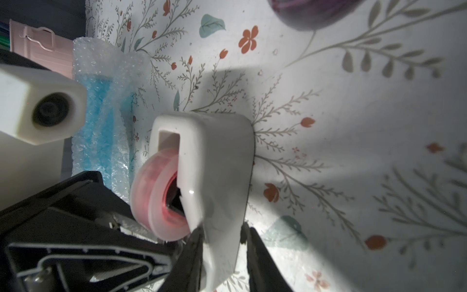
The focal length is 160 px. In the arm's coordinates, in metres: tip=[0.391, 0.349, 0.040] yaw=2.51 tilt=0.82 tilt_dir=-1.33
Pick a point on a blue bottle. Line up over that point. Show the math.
Blue bottle: at (101, 126)
Going straight down, the gripper lands at: (252, 220)
Offset right in the picture ~ -0.192 m
Offset up in the picture ~ 0.073 m
Picture right, in the arm's axes = (cos(yaw), sin(yaw)) = (cos(2.51), sin(2.51)) = (-0.807, 0.590)
Picture up, in the arm's axes = (-sin(yaw), cos(yaw)) = (-0.590, -0.807)
Move = offset right * picture right + offset up * picture up = -0.192 * (-0.807, 0.590) + 0.073 * (-0.590, -0.807) = (0.112, -0.172) m
Target = tip + move = (0.391, 0.349) + (0.112, -0.172) = (0.503, 0.177) m
Distance to move = sqrt(0.112**2 + (-0.172)**2) = 0.205 m
Already lined up (within 0.02 m)? 0.205 >= 0.02, so no
